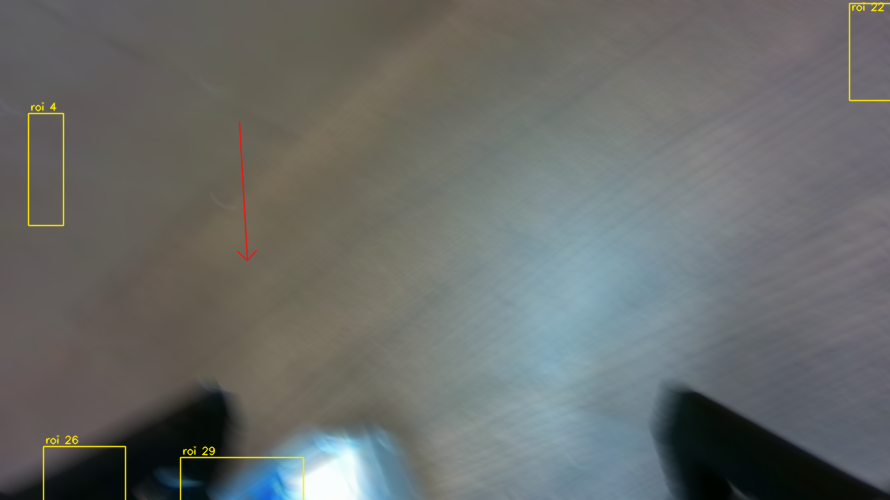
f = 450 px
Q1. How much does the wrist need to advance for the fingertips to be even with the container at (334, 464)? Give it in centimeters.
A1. 20.6

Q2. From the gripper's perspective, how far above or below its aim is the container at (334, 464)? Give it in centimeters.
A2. 26.4 down

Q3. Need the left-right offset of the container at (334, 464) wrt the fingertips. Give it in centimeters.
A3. 9.4 left

